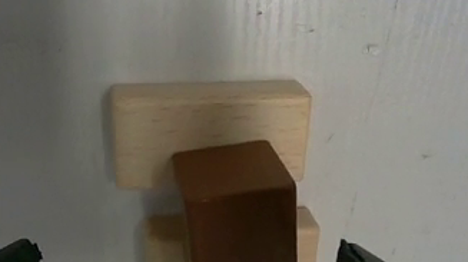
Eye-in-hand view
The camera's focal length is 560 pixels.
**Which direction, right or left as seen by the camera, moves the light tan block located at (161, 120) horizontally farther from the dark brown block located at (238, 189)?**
left

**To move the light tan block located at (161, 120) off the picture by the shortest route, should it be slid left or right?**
left

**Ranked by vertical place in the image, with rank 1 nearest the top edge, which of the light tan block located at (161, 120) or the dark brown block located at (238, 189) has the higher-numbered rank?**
the dark brown block

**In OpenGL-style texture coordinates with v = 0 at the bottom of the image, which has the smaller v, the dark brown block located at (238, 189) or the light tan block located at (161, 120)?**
the dark brown block

